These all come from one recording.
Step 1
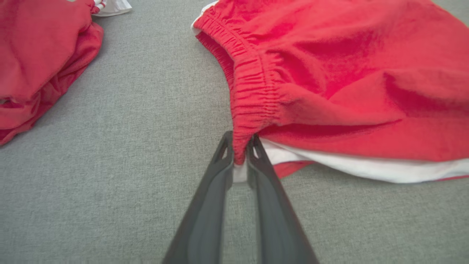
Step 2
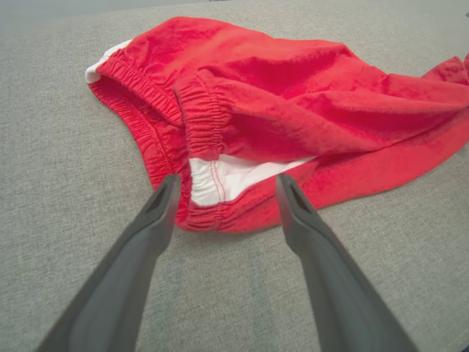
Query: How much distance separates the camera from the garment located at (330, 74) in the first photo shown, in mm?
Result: 140 millimeters
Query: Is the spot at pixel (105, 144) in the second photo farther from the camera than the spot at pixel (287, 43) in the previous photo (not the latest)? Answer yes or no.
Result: yes
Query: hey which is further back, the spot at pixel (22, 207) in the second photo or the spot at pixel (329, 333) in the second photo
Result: the spot at pixel (22, 207) in the second photo
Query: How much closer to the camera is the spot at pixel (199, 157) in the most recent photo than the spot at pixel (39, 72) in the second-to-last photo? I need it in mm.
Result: 45 millimeters
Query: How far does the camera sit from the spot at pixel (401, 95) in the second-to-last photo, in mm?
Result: 126 millimeters
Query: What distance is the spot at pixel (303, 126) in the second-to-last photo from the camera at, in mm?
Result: 135 millimeters
